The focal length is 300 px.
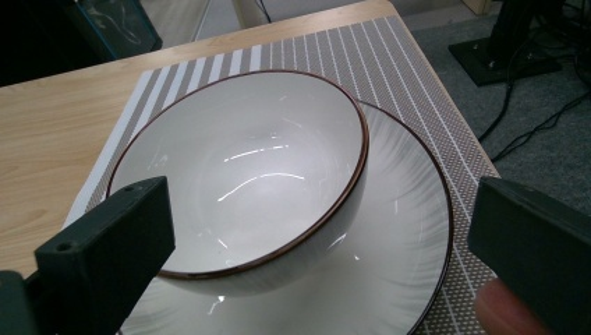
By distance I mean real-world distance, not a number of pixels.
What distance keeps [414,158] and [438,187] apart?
0.03 meters

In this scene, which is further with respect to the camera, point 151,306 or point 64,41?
point 64,41

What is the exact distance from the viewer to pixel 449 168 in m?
0.19

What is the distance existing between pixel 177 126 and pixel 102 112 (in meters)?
0.22

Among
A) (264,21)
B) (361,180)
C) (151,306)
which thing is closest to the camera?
(361,180)

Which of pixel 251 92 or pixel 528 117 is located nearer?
pixel 251 92

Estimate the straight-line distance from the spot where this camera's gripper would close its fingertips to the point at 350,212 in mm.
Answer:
17

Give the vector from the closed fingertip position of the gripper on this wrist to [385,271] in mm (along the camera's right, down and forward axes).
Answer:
(36, 45, 38)

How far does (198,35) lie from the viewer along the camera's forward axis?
6.437ft

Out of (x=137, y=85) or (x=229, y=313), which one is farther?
(x=137, y=85)

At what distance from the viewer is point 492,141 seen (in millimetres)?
1006

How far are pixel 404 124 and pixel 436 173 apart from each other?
0.126ft

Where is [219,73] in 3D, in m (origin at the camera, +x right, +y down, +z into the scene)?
(-0.081, -0.101, 0.326)

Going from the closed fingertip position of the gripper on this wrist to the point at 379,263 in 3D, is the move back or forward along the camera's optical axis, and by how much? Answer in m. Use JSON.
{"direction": "forward", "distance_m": 0.042}

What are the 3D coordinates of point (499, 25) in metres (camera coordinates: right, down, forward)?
(0.801, -0.552, 1.175)

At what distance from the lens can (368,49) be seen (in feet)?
0.97

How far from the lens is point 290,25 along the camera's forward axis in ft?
1.19

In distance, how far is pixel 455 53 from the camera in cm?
131.7

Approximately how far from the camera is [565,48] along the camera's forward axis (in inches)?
47.03

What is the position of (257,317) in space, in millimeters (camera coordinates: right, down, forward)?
(-19, 75, 151)

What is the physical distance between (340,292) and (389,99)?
0.518ft

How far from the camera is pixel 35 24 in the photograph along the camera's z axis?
1084mm

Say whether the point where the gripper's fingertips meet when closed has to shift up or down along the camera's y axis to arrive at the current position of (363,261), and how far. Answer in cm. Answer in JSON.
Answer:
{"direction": "down", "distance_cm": 4.3}

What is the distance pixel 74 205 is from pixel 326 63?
9.91 inches

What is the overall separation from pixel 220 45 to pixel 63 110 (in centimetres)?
19.9

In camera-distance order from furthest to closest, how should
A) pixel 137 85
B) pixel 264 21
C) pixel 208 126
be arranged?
1. pixel 264 21
2. pixel 137 85
3. pixel 208 126

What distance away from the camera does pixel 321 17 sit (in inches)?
14.17
